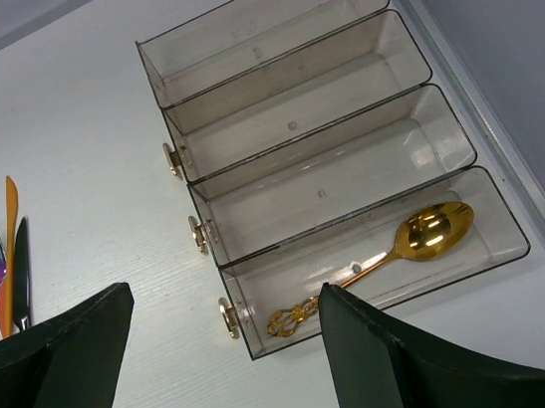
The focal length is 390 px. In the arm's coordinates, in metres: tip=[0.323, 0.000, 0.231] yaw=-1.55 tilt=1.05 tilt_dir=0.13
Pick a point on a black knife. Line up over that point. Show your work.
Black knife: at (21, 269)
Where the gripper would land: (272, 303)
Error right in the picture ≈ -0.273 m
Error up in the picture ≈ 0.039 m
Picture right, in the arm's axes = (cos(yaw), sin(yaw)) = (cos(-1.55), sin(-1.55)) = (0.021, -1.000)
Picture up, in the arm's axes = (-sin(yaw), cos(yaw)) = (1.000, 0.021)
Move = error right * picture right + error up * picture up = -0.273 * (0.021, -1.000) + 0.039 * (1.000, 0.021) = (0.033, 0.274) m
Goal = tip + move = (0.323, 0.000) + (0.033, 0.274) = (0.356, 0.274) m
Distance to move = sqrt(0.033^2 + 0.274^2) = 0.276 m
Lined up to begin with (within 0.02 m)? 0.276 >= 0.02, so no
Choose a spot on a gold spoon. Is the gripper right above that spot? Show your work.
Gold spoon: at (376, 264)
Where the gripper would land: (272, 303)
Error right in the picture ≈ 0.096 m
Error up in the picture ≈ 0.035 m
Picture right, in the arm's axes = (cos(yaw), sin(yaw)) = (cos(-1.55), sin(-1.55)) = (0.021, -1.000)
Picture up, in the arm's axes = (-sin(yaw), cos(yaw)) = (1.000, 0.021)
Move = error right * picture right + error up * picture up = 0.096 * (0.021, -1.000) + 0.035 * (1.000, 0.021) = (0.037, -0.095) m
Goal = tip + move = (0.323, 0.000) + (0.037, -0.095) = (0.360, -0.095) m
Distance to move = sqrt(0.037^2 + (-0.095)^2) = 0.102 m
Lined up (within 0.02 m)? 0.102 >= 0.02, so no
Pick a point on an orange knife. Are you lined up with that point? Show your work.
Orange knife: at (10, 249)
Where the gripper would land: (272, 303)
Error right in the picture ≈ -0.289 m
Error up in the picture ≈ 0.061 m
Picture right, in the arm's axes = (cos(yaw), sin(yaw)) = (cos(-1.55), sin(-1.55)) = (0.021, -1.000)
Picture up, in the arm's axes = (-sin(yaw), cos(yaw)) = (1.000, 0.021)
Move = error right * picture right + error up * picture up = -0.289 * (0.021, -1.000) + 0.061 * (1.000, 0.021) = (0.055, 0.290) m
Goal = tip + move = (0.323, 0.000) + (0.055, 0.290) = (0.378, 0.290) m
Distance to move = sqrt(0.055^2 + 0.290^2) = 0.295 m
Lined up (within 0.02 m)? 0.295 >= 0.02, so no
